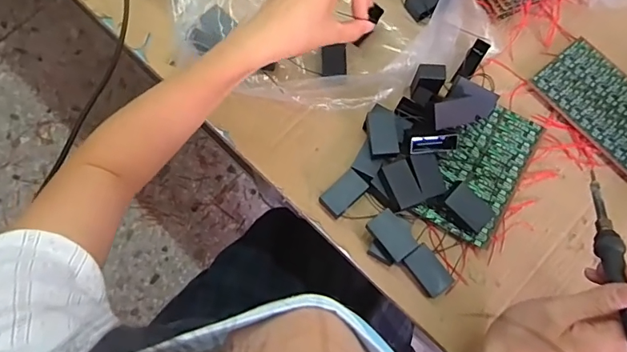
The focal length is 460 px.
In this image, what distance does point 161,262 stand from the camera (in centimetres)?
121.2

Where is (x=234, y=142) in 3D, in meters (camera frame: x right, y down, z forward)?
(-0.090, -0.038, 0.526)

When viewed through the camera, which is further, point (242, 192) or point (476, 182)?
point (242, 192)

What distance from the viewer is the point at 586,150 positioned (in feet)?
1.695

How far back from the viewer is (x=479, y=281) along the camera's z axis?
0.480 meters

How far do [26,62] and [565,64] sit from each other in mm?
1452

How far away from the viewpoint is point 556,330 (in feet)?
1.235

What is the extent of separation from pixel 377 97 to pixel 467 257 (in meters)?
0.197

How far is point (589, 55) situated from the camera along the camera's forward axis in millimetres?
545

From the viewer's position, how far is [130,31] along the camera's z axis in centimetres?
57.3

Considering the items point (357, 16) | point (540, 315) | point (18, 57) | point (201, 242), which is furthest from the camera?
point (18, 57)

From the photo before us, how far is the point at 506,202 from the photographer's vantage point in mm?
491

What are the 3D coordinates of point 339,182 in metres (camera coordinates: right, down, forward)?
(0.028, 0.007, 0.500)

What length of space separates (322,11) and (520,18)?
0.275m

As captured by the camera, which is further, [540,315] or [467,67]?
[467,67]

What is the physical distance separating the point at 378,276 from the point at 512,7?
348mm

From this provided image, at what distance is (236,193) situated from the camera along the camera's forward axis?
1278 mm

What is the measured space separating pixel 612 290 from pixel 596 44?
344mm

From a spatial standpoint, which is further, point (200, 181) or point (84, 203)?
point (200, 181)

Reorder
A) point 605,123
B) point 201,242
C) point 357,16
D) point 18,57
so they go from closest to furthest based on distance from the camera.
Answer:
point 357,16 → point 605,123 → point 201,242 → point 18,57

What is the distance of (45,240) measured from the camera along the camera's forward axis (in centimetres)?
31.0

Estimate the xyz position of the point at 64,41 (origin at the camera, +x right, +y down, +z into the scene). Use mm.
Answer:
(-753, -408, 1407)

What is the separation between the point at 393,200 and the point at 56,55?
4.340 ft
